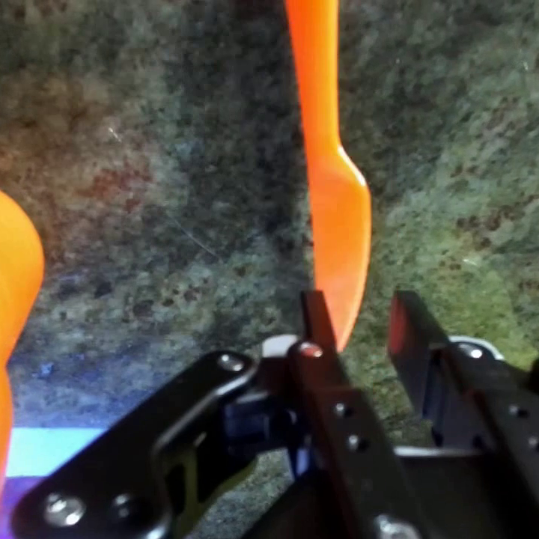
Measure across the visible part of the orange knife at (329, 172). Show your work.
Real size ≈ 1.8 cm
Endpoints: (306, 175), (359, 170)
Size in pixels = sqrt((359 - 306)^2 + (175 - 170)^2) = 53 px
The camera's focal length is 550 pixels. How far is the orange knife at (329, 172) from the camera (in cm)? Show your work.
Distance from the camera = focal length * real size / size in pixels = 550 * 1.8 / 53 = 18.7 cm
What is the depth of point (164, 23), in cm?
17.4
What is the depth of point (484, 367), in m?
0.121
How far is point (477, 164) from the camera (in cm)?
19.6
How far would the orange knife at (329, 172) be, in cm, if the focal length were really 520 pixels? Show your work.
Distance from the camera = focal length * real size / size in pixels = 520 * 1.8 / 53 = 17.7 cm
